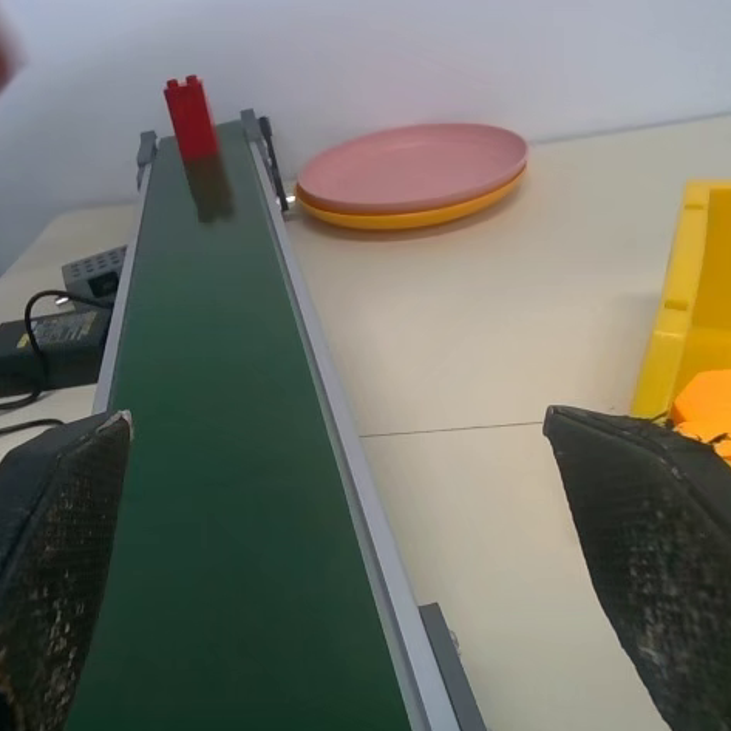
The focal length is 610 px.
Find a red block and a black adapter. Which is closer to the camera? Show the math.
Red block: pixel (186, 99), depth ≈ 50.6 cm
Black adapter: pixel (71, 336), depth ≈ 40.3 cm
Compare the depths: 40.3 < 50.6
Closer: black adapter
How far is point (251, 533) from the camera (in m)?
0.182
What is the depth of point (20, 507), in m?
0.067
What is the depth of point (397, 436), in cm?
30.3
